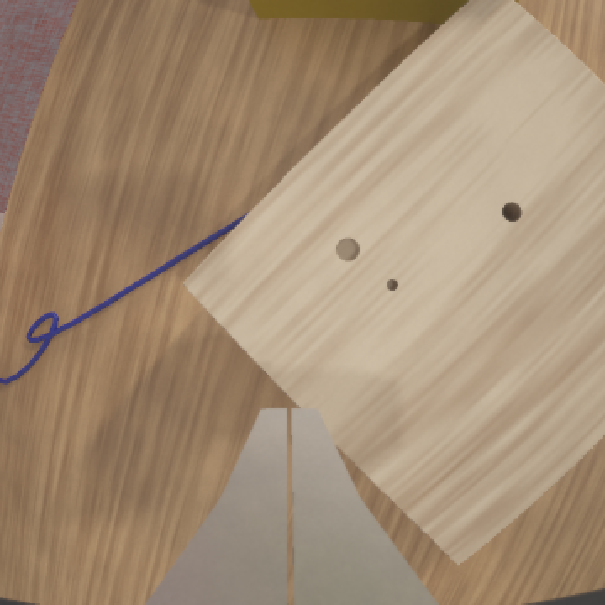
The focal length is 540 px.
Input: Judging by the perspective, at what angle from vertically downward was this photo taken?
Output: ~9 deg
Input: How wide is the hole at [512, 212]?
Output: ~7 mm
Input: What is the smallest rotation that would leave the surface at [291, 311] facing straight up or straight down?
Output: ~0 deg
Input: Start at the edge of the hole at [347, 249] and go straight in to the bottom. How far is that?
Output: ~5 mm
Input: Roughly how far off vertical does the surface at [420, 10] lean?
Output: ~0 deg
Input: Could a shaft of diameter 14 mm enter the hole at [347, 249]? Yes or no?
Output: No
